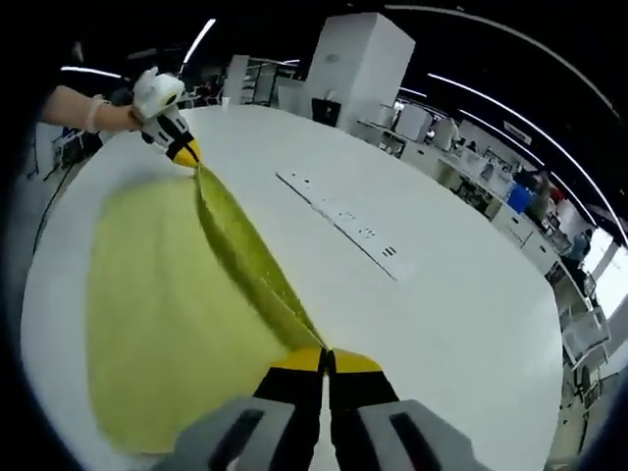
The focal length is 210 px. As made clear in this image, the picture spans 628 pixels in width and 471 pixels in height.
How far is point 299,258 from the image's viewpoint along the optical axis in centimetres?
22.3

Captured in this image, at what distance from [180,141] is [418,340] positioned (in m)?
0.427

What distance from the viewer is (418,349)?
169 millimetres

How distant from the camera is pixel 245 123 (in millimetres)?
707

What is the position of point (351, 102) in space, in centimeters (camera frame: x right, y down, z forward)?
(36.1, -192.9, 216.6)

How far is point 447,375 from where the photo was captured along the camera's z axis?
0.150 meters

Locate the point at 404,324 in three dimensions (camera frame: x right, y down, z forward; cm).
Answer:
(8.1, 7.3, 18.9)

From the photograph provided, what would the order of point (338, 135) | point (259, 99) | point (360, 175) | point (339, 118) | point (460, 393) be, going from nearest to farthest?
1. point (460, 393)
2. point (360, 175)
3. point (338, 135)
4. point (339, 118)
5. point (259, 99)

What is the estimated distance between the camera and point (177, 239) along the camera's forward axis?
0.184m

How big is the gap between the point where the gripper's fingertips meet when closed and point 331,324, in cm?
4.6

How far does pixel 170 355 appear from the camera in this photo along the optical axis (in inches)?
4.12

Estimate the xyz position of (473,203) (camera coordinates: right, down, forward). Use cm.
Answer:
(305.9, -98.0, 336.5)

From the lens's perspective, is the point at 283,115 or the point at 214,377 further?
the point at 283,115

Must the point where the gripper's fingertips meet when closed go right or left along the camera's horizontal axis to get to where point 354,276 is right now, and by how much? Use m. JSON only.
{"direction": "right", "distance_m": 0.022}

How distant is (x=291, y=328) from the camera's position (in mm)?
147

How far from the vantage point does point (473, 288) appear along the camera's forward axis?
259 mm

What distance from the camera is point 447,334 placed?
18.9cm

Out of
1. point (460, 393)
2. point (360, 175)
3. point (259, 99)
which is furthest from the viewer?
point (259, 99)

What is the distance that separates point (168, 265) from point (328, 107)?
266.3cm

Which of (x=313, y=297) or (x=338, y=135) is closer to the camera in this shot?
(x=313, y=297)

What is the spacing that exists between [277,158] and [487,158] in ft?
21.634

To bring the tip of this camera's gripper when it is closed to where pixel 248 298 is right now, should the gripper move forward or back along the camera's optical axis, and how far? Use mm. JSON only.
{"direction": "forward", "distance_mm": 32}

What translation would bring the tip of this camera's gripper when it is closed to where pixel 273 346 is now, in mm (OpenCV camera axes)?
(-48, 14, 8)

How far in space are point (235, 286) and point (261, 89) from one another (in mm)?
6455

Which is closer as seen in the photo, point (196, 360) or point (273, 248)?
point (196, 360)

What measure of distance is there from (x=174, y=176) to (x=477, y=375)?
21.43 inches

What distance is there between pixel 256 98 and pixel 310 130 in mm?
5750
